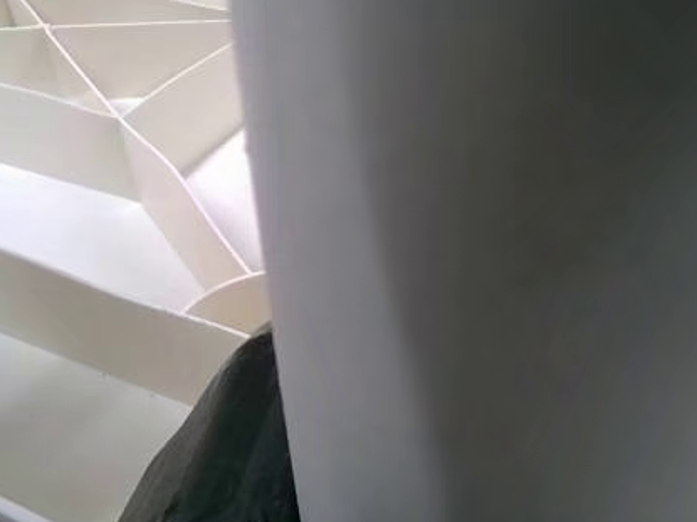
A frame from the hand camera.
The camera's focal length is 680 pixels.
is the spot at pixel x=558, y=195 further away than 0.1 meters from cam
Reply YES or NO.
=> NO.
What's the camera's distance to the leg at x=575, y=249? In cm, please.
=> 5.0
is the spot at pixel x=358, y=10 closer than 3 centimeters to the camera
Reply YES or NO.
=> NO.
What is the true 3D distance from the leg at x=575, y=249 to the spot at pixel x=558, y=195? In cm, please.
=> 0.5
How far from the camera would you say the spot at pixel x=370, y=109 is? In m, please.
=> 0.052
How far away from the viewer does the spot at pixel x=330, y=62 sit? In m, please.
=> 0.052
